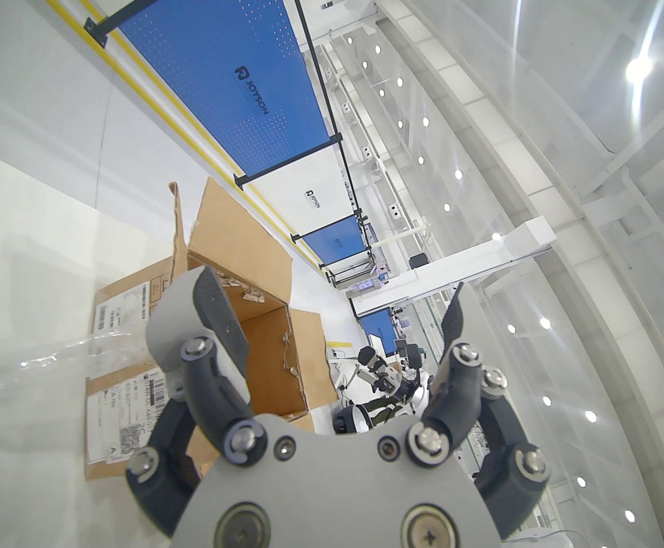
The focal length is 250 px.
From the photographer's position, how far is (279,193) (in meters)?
2.892

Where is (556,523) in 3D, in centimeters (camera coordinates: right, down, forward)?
(489.4, 559.7, 472.6)

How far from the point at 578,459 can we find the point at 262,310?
7.700m

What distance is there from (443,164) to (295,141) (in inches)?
212.99

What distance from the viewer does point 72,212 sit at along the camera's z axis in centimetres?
33.7

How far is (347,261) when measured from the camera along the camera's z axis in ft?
16.568

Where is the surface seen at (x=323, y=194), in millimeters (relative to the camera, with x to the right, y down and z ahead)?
(-175, -989, 3082)

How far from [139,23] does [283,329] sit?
81.06 inches

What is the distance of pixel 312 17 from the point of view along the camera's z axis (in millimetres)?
6352

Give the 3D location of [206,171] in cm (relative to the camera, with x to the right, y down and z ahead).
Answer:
(-108.7, -85.2, 201.0)

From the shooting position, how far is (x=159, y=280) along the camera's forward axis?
30.5 cm

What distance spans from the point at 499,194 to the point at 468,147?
1391 millimetres

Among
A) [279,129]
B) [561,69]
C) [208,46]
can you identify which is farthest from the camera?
[561,69]

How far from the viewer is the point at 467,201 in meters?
6.069

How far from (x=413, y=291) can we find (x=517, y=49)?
518.3cm

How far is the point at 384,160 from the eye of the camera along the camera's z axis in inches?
298.15

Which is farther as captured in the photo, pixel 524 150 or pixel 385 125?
pixel 385 125

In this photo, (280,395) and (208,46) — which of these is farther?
(208,46)

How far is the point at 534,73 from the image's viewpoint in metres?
4.152

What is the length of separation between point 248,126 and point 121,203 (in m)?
1.326

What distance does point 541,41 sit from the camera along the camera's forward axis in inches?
148.21

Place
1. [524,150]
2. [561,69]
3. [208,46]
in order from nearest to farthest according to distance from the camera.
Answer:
[208,46] < [561,69] < [524,150]
